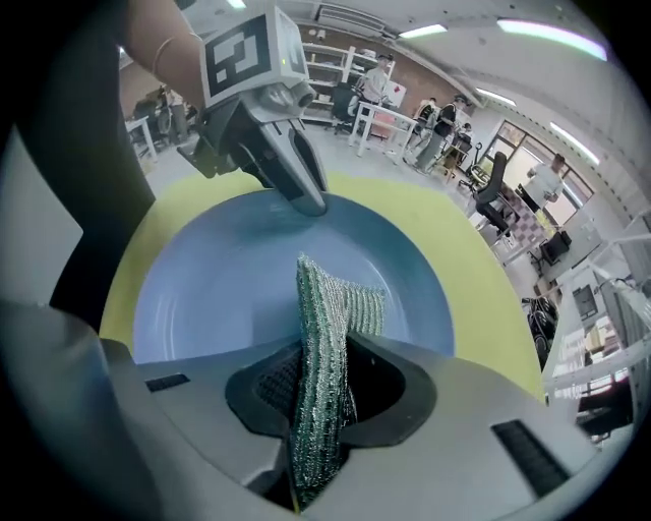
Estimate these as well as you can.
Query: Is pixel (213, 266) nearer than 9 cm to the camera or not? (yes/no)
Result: no
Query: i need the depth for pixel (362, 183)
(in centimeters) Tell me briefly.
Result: 27.0 cm, roughly.
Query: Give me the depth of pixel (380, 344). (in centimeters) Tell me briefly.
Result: Roughly 7.8 cm.
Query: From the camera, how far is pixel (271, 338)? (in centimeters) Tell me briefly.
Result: 11.0 cm, roughly.
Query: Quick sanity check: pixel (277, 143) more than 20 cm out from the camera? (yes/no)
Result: no
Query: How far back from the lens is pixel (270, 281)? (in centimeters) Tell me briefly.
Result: 13.4 cm from the camera.
